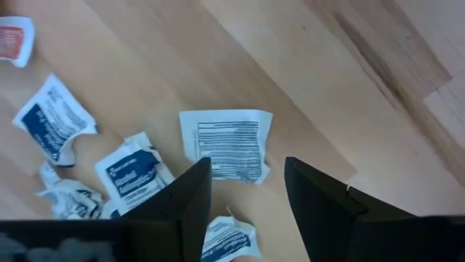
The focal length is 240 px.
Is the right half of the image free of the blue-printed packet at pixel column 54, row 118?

yes

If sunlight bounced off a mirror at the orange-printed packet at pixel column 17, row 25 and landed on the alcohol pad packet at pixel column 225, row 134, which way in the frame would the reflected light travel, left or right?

right

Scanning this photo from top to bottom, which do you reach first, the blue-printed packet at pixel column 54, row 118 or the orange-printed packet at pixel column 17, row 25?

the orange-printed packet

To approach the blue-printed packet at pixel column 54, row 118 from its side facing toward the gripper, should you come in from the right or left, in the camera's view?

right

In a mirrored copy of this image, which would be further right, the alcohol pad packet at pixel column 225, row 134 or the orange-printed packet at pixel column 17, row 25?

the orange-printed packet

